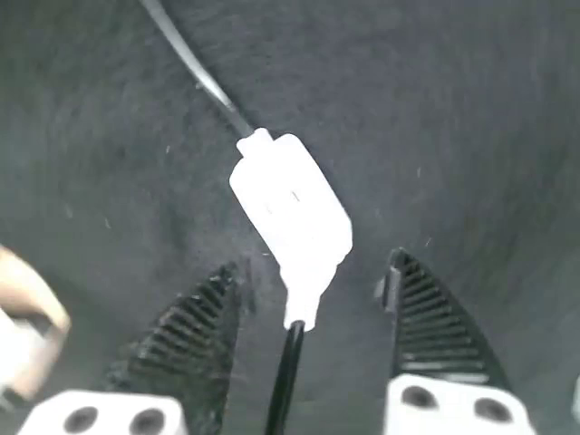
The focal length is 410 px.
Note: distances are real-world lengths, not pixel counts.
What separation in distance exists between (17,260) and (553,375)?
10.55 inches

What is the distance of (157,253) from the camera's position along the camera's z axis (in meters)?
0.182

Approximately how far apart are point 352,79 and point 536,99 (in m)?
0.069

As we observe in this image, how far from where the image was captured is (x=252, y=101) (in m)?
0.152

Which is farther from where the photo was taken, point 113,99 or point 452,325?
point 113,99

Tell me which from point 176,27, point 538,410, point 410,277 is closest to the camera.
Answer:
point 410,277

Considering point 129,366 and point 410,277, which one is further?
point 410,277

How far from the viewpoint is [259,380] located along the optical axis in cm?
21.5

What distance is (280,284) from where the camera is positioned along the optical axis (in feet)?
0.619

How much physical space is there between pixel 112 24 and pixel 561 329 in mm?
235

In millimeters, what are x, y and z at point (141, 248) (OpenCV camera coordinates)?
(-63, 16, 181)

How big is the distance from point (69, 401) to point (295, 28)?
12.5 centimetres

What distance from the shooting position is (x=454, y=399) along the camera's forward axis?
7.5 cm

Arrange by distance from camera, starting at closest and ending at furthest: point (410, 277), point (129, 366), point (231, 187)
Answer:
point (129, 366) → point (410, 277) → point (231, 187)

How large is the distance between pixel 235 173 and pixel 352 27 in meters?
0.068

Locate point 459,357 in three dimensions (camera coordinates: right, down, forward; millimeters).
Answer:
(37, 31, 88)

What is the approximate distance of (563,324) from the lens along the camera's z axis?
19.9 centimetres

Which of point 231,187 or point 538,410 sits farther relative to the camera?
point 538,410

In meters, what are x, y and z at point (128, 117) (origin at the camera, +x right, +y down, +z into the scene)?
(-0.059, -0.036, 0.155)

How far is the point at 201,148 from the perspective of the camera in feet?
0.526

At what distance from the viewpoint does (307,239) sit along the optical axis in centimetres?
17.4

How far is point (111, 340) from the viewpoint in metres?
0.204

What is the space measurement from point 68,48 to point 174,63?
0.037 metres
